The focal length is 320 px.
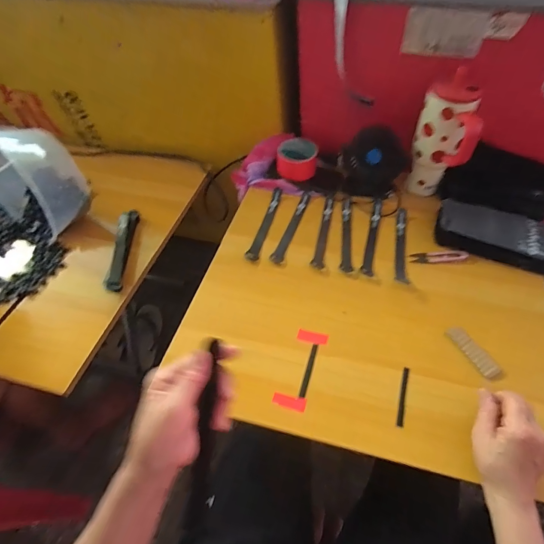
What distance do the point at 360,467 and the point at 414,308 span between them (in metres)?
0.325

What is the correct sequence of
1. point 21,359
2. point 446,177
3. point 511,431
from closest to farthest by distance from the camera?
1. point 511,431
2. point 446,177
3. point 21,359

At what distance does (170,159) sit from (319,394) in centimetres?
100.6

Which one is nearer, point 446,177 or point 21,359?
point 446,177

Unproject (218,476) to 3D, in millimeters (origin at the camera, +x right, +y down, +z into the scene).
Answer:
(-82, 334, 538)

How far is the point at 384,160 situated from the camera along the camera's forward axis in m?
0.631

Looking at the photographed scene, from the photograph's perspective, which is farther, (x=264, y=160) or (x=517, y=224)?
(x=264, y=160)

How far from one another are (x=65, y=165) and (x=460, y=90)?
801mm

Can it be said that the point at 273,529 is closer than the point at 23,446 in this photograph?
Yes

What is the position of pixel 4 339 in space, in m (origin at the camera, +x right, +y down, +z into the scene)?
(-0.533, 0.136, 0.711)

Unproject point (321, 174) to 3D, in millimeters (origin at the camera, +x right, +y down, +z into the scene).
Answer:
(121, -226, 733)

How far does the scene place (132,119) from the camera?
1.005 metres

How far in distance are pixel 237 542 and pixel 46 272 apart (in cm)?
61.7

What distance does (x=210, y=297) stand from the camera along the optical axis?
22.53 inches

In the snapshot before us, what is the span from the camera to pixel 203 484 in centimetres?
54.0

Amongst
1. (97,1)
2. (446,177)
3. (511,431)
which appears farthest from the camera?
(97,1)

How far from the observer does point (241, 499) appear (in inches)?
20.52

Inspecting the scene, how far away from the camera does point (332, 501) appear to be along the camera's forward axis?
59.1cm

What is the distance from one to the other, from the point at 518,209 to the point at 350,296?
40.5cm

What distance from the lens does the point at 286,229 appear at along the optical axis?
0.654 metres

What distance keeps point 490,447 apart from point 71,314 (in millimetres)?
859

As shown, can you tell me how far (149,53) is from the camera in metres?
0.928

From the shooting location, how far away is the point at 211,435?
0.572 meters
